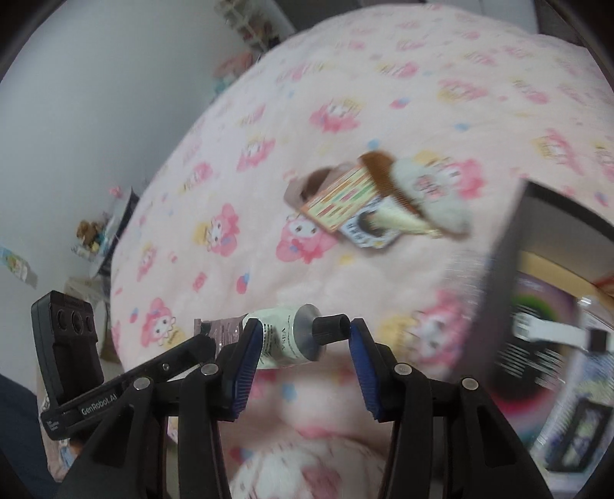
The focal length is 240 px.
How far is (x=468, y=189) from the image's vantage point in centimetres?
22.0

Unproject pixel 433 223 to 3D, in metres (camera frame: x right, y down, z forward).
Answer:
(0.130, -0.040, 0.211)

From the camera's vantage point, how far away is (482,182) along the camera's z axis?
212 mm

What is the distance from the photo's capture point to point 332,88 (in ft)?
1.162

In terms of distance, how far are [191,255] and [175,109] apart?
6.002 feet

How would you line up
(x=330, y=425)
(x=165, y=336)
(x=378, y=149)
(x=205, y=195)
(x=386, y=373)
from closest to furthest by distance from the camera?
(x=386, y=373), (x=330, y=425), (x=378, y=149), (x=165, y=336), (x=205, y=195)

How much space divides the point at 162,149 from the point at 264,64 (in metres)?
1.314

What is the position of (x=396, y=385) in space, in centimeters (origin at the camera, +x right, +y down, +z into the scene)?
(3.2, 4.2, 6.9)

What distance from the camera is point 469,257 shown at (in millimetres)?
196

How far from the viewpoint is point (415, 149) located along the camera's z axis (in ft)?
0.877

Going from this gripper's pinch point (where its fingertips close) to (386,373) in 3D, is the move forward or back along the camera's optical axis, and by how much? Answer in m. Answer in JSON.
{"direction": "back", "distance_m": 0.056}

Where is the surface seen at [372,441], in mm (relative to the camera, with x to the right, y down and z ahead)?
(64, 168, 170)

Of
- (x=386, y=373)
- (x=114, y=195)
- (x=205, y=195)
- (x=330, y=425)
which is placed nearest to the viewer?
(x=386, y=373)

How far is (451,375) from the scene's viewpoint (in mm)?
166

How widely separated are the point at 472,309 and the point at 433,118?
27.5 centimetres

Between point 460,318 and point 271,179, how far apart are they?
0.322 meters

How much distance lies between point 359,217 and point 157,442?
25.7cm

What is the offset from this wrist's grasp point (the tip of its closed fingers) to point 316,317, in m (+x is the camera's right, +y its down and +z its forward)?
(0.006, -0.005, 0.006)

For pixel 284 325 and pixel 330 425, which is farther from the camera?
pixel 330 425

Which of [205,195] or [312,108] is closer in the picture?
[312,108]

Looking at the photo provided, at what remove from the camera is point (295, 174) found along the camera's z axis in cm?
34.3

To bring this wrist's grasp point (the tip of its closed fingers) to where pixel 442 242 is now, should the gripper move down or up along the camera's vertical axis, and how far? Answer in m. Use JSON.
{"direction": "up", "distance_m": 0.057}

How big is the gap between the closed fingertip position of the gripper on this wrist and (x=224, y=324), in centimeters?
7.0

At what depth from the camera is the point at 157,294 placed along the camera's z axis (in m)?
0.374

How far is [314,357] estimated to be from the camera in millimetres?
128

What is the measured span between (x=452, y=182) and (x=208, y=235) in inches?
14.56

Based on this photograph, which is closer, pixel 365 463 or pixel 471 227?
pixel 365 463
